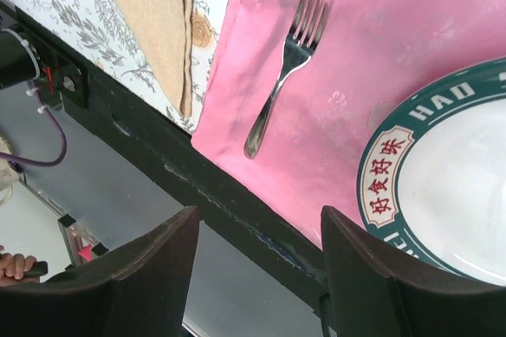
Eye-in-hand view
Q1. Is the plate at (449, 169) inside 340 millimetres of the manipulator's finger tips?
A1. yep

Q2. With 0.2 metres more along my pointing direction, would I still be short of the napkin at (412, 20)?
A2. nope

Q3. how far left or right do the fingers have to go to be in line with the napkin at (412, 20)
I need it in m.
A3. 0.083 metres to the right

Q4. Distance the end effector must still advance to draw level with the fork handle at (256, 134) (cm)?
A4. 13.4 centimetres

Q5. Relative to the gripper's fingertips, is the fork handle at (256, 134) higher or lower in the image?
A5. higher

